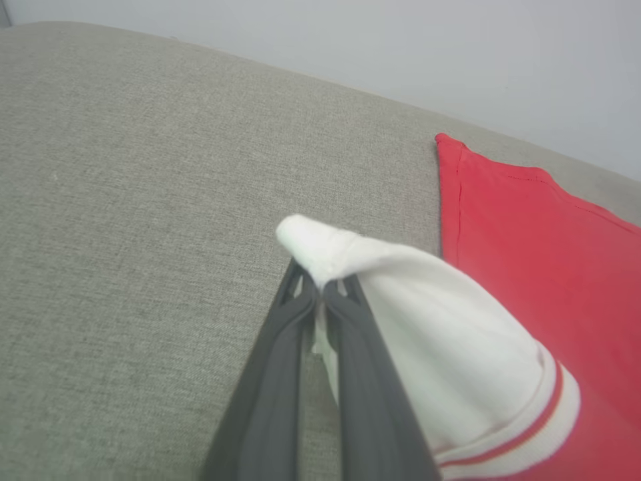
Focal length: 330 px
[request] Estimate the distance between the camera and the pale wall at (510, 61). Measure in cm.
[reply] 49.0cm
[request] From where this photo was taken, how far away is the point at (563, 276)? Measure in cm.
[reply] 24.0cm
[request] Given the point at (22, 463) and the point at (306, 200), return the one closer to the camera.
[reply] The point at (22, 463)
